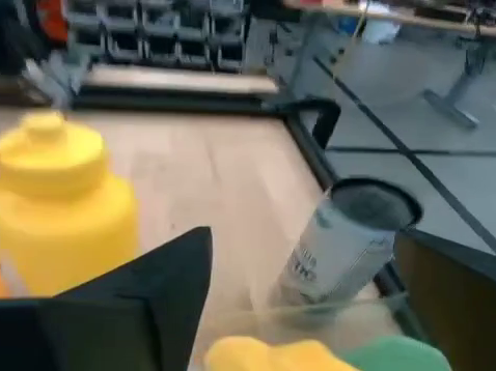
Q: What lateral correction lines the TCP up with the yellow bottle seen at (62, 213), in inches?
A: 4.5 in left
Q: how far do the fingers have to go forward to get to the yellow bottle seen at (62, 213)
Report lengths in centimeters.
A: around 5.8 cm
